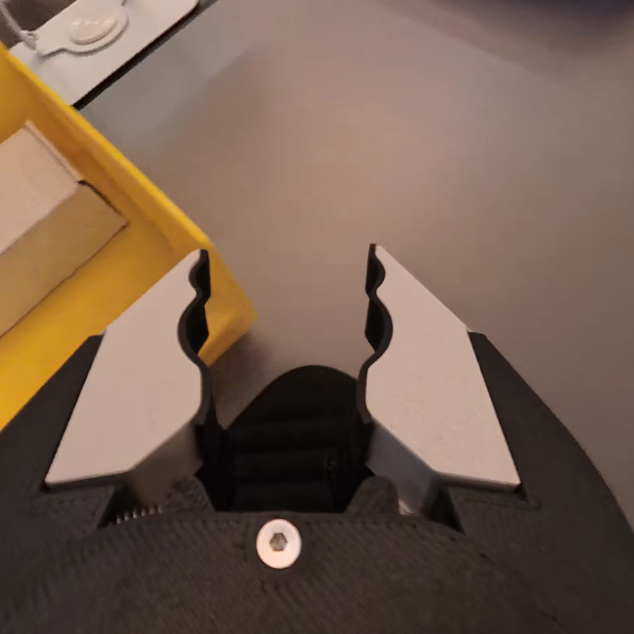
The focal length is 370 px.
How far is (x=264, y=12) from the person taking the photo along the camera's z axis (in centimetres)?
37.7

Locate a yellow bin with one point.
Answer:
[148,189]

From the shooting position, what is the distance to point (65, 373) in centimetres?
7.9

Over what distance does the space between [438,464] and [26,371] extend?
1.062 ft

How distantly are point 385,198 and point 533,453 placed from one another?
24.8 centimetres

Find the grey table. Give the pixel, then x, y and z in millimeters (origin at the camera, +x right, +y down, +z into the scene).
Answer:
(448, 175), at (100, -111, 287)

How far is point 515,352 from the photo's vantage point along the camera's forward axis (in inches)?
9.61

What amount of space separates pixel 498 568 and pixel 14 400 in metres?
0.335

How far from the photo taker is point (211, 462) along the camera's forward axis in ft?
0.756

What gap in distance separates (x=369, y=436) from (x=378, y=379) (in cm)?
1.2

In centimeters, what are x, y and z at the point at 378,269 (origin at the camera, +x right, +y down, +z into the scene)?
(1.9, -1.6, 11.9)

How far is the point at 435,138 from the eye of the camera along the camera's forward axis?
299mm

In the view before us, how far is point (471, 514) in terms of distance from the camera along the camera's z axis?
0.062 meters

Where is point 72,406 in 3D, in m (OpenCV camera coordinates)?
(-0.048, 0.017, 0.072)

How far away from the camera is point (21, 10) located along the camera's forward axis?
5.665 ft

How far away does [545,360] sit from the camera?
24.1 centimetres
